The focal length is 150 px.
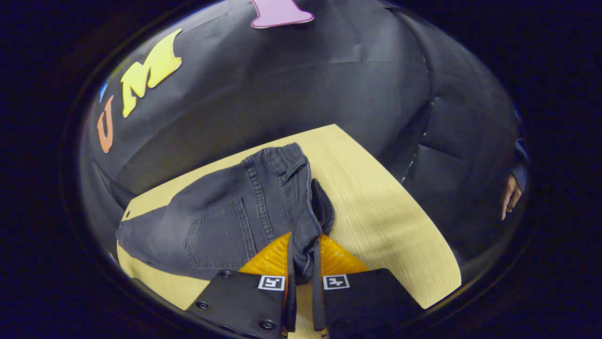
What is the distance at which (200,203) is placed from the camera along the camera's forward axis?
21.8cm

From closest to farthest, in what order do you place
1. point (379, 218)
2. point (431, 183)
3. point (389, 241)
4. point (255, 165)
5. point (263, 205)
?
1. point (389, 241)
2. point (379, 218)
3. point (263, 205)
4. point (255, 165)
5. point (431, 183)

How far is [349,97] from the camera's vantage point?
35.0 cm

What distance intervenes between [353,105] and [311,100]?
0.394ft

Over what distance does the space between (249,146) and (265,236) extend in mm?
316

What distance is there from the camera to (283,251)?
10.3 cm

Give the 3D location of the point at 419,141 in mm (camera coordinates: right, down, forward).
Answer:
(449, -137, 440)

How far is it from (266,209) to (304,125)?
29.6 cm

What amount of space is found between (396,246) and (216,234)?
225 millimetres

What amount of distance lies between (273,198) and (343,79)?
14.53 inches

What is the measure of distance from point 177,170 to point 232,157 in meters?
0.25

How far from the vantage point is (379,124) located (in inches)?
14.99

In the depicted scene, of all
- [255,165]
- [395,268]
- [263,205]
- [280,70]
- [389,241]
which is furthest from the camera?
[280,70]

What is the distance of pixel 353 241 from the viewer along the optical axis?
13.7cm

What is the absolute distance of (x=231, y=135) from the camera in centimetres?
36.8

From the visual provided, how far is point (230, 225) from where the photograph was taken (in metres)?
0.18

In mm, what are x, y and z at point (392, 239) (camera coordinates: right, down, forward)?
(94, 79, 124)

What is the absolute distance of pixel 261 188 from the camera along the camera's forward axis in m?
0.22

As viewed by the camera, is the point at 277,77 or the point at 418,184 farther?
the point at 418,184

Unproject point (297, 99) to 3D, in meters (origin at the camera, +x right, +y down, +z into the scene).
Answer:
(-0.014, -0.212, 0.342)

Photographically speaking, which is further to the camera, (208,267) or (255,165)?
(255,165)

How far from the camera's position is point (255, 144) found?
0.41 meters

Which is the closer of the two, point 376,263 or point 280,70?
point 376,263
